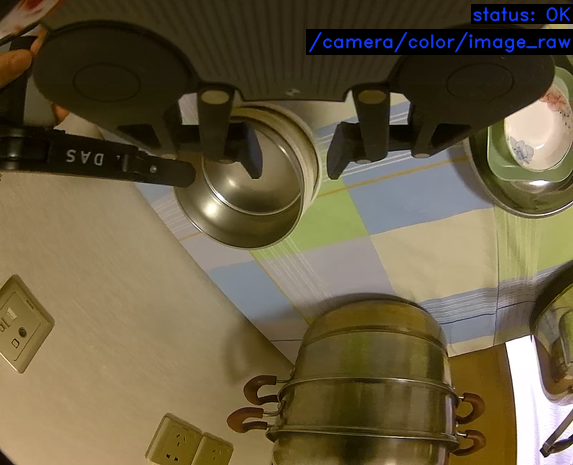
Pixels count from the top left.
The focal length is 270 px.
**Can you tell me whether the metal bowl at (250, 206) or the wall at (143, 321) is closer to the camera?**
The metal bowl

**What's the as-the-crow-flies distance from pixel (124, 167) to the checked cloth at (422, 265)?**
Approximately 14 in

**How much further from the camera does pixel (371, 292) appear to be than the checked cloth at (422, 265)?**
Approximately 2 in

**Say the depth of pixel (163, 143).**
Approximately 3 in

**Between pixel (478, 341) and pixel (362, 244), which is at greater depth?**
Pixel (478, 341)

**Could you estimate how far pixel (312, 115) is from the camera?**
Approximately 10 in

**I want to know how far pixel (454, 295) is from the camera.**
Approximately 14 in

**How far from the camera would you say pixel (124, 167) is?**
Approximately 5 in

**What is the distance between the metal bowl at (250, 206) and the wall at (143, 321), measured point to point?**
Approximately 11 in

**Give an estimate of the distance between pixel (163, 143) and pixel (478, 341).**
Approximately 23 in

